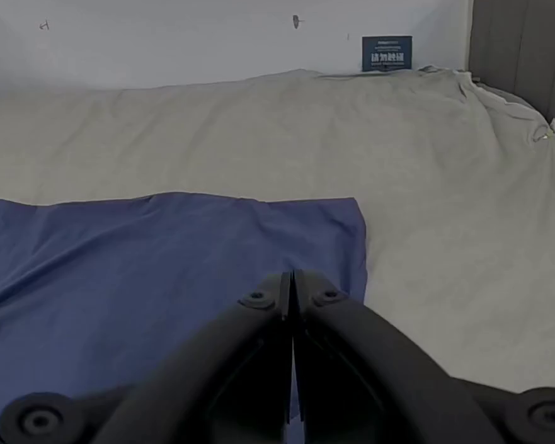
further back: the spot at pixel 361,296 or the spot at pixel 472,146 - the spot at pixel 472,146
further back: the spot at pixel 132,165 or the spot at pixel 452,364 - the spot at pixel 132,165
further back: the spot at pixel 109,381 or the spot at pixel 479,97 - the spot at pixel 479,97
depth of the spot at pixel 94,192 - 0.611 m
